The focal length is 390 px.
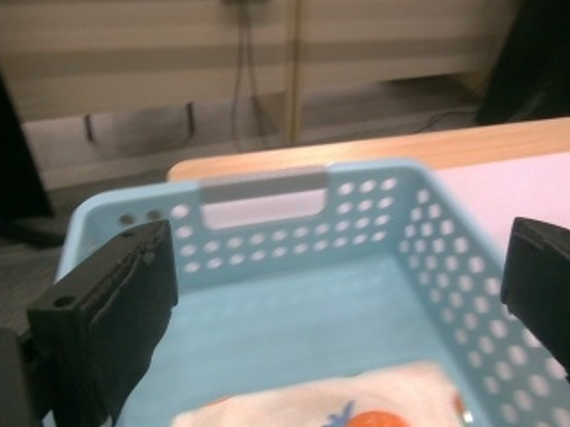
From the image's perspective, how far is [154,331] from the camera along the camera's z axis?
0.279 feet

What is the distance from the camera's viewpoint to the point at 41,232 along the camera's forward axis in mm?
1151

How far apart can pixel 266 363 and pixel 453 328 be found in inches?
4.53

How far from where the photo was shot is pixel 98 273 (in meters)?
0.071

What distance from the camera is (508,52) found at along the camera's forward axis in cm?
136.4

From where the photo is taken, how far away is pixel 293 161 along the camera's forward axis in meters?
0.431

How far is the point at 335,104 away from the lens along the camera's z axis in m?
1.899

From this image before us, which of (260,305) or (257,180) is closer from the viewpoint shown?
(257,180)

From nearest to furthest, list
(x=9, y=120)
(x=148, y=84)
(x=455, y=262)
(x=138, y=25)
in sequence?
(x=455, y=262), (x=9, y=120), (x=138, y=25), (x=148, y=84)

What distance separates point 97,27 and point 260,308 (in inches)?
46.68

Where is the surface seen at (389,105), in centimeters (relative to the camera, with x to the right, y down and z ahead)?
(51.9, -53.5, 189.7)

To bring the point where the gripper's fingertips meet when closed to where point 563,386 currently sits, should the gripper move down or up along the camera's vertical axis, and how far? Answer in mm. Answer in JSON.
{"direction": "down", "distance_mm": 67}

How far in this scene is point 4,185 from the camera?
105.4 centimetres

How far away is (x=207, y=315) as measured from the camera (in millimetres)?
257

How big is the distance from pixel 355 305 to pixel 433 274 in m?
0.057

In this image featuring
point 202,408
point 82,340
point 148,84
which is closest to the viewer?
point 82,340

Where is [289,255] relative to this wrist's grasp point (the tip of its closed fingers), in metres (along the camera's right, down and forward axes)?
(-0.011, 0.022, 0.162)

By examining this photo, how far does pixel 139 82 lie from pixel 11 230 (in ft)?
1.908

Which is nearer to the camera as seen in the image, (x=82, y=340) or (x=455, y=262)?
(x=82, y=340)

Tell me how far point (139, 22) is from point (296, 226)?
1.153 metres

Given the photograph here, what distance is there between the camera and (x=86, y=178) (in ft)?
4.639

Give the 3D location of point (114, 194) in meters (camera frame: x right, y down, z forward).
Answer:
(-0.096, -0.011, 0.223)

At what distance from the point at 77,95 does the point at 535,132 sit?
126.4 centimetres

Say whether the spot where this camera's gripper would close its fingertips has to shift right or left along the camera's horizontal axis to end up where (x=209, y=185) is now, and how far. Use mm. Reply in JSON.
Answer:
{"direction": "left", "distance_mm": 59}

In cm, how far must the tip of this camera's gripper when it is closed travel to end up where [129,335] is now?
6.0

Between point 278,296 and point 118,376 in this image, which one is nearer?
point 118,376

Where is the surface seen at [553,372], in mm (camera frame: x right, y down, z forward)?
(117, 70, 163)
